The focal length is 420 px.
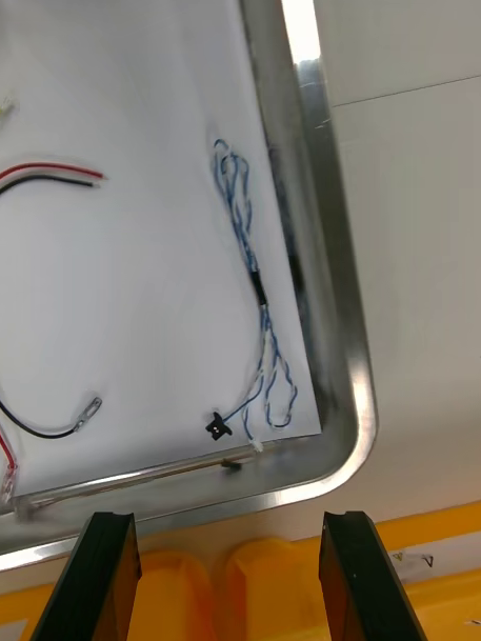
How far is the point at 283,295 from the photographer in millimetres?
207

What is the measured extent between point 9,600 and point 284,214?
27.2 cm

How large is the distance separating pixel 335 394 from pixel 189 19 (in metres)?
0.182

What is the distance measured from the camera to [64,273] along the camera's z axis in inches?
7.66

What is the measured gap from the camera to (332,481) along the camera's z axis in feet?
0.688

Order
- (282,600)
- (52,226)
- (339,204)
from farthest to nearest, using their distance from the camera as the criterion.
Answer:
(282,600), (52,226), (339,204)

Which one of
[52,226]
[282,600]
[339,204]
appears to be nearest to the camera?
[339,204]

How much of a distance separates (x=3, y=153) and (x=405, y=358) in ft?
0.717

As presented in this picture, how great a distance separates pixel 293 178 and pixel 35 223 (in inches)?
4.67

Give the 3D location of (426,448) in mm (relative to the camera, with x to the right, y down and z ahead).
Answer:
(108, 75, 243)

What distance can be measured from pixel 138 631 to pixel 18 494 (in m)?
0.097

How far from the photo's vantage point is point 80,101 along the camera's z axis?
175 millimetres

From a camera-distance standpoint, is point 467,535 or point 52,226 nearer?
point 52,226

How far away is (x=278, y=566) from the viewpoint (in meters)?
0.232

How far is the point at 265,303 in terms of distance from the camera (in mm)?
207

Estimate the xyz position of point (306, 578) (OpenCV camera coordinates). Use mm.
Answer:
(35, 137, 218)

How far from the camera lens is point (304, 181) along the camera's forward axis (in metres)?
0.173

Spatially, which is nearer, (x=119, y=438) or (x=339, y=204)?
(x=339, y=204)

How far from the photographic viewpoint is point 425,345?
22.3 cm

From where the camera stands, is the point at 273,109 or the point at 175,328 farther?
the point at 175,328

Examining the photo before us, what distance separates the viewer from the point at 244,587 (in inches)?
8.99

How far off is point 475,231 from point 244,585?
8.85 inches

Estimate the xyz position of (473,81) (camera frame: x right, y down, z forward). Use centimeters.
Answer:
(10.4, -10.7, 18.7)
